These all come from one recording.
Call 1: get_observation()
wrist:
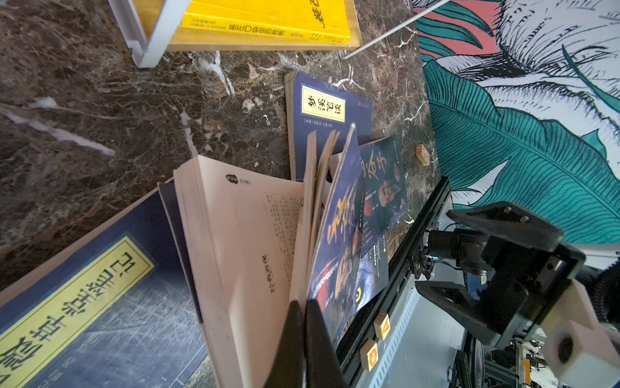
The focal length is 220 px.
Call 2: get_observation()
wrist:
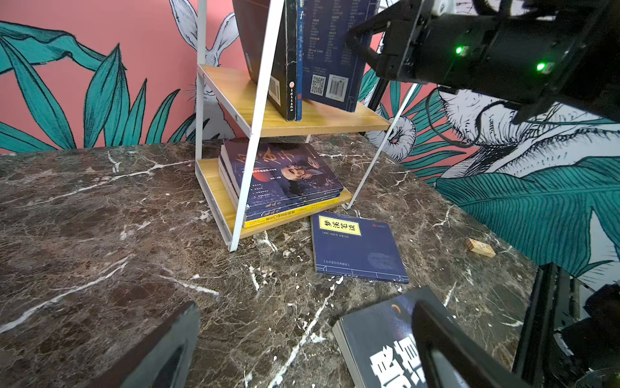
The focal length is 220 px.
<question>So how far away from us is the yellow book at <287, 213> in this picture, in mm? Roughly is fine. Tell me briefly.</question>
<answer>Estimated at 397 mm.</answer>
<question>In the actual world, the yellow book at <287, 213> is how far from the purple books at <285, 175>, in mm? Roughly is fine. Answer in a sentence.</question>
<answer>My estimate is 71 mm.</answer>
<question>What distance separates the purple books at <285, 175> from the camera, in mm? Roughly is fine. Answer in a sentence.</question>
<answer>I'd estimate 420 mm.</answer>
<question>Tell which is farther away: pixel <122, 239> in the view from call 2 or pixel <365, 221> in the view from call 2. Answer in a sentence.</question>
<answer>Pixel <365, 221> in the view from call 2 is more distant.</answer>
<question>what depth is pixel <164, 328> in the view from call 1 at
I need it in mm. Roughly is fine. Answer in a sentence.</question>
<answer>Its depth is about 165 mm.</answer>
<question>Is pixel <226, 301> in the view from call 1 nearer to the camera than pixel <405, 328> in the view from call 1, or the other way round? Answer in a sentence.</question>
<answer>Pixel <226, 301> in the view from call 1 is closer.</answer>
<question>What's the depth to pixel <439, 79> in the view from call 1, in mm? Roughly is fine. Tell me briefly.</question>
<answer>Roughly 667 mm.</answer>
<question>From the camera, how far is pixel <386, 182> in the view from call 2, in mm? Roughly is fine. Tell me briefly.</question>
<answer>685 mm, roughly.</answer>
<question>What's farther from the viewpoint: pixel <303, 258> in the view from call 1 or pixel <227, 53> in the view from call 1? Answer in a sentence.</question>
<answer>Pixel <227, 53> in the view from call 1 is further away.</answer>
